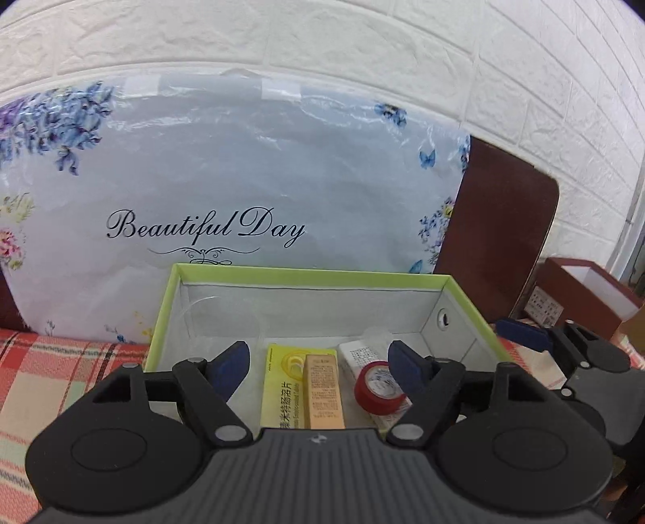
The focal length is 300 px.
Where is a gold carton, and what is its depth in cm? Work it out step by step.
Position in the image: (323, 391)
Endpoints: (303, 392), (340, 390)
Apparent size = √((340 − 303)² + (392 − 390)²) = 37 px
True size ≈ 2.7 cm
Depth = focal length × true size / apparent size = 300 × 2.7 / 37 = 21.9 cm
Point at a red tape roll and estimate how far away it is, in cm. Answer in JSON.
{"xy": [377, 387], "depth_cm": 23.8}
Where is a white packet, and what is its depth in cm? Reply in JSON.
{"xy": [363, 356], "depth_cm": 28.2}
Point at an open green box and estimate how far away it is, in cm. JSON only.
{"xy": [306, 278], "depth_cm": 27.0}
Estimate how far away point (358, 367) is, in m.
0.270
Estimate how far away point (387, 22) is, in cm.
18.9
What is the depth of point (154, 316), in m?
0.266
